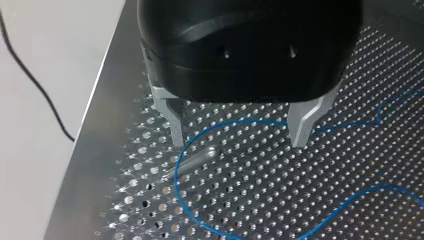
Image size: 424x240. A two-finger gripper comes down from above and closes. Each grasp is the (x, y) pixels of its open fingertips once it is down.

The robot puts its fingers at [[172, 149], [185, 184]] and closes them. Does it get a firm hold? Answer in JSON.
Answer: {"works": false, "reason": "misses"}

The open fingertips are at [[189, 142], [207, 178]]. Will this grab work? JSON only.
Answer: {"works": true}

